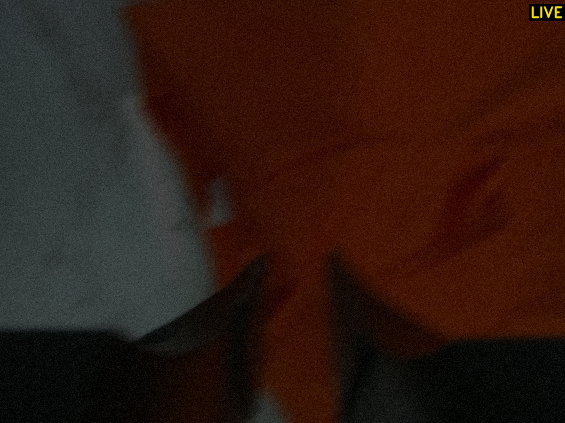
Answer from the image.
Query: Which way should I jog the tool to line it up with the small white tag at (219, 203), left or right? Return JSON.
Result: {"value": "left"}
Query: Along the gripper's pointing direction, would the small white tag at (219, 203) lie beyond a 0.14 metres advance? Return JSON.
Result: {"value": false}
